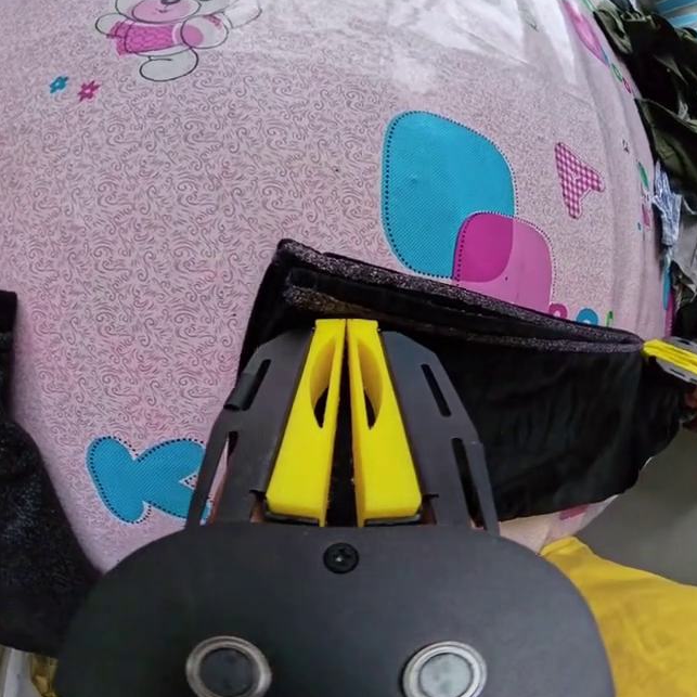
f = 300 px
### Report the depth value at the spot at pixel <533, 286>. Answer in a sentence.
From where the picture was taken, the spot at pixel <533, 286> is about 282 millimeters away.

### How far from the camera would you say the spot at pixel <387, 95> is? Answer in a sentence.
The estimated depth of the spot at pixel <387, 95> from the camera is 190 millimeters.

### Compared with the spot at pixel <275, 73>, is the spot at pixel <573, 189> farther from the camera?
Yes

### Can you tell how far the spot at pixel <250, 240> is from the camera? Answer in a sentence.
The range from the camera to the spot at pixel <250, 240> is 184 millimeters.

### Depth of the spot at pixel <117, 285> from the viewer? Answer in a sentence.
As far as I can tell, the spot at pixel <117, 285> is 160 millimeters from the camera.

